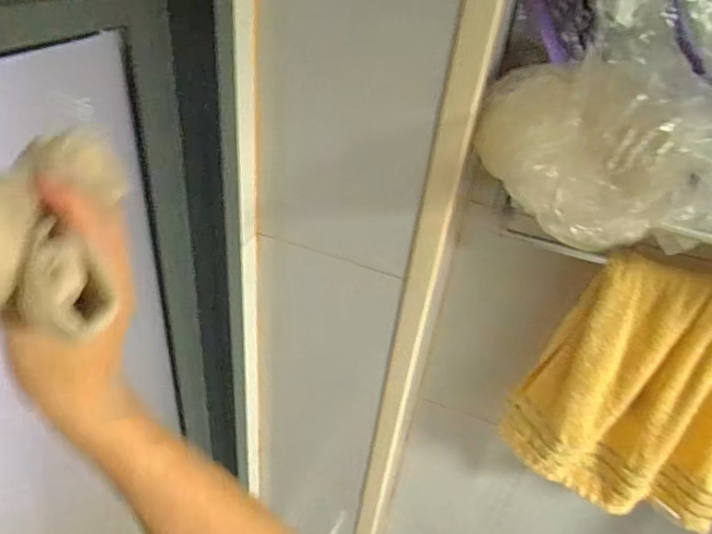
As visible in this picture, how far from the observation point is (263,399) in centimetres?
74.5

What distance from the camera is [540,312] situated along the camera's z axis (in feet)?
2.281

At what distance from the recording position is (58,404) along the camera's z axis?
0.273 metres

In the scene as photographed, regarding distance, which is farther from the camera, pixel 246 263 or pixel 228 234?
pixel 246 263

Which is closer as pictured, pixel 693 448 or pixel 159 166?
pixel 159 166

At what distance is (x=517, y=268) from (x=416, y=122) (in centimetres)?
29.7

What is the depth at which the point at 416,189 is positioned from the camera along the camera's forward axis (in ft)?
1.594

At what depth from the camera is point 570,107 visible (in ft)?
1.246

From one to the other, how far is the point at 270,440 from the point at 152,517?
55.8cm

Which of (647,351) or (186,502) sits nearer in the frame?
(186,502)

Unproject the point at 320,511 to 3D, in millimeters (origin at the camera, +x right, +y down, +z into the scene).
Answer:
(-79, 542, 1145)

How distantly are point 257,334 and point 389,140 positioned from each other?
31.7 cm

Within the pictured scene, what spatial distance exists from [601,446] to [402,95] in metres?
0.528

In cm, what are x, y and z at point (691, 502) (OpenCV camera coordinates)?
(42.0, 29.5, 66.5)

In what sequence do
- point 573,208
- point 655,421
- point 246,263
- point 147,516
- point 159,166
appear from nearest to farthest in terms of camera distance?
point 147,516, point 573,208, point 159,166, point 246,263, point 655,421

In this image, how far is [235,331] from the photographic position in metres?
0.604

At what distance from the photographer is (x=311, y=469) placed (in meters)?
1.135

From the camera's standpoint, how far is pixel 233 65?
44.8 cm

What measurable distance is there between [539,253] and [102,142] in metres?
0.494

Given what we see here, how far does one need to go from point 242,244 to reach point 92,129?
0.260 m

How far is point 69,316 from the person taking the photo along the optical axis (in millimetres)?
215

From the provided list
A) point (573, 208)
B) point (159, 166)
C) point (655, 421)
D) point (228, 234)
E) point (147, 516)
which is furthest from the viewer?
point (655, 421)

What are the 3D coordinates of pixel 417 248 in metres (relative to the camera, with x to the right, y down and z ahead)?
(0.061, -0.019, 0.513)
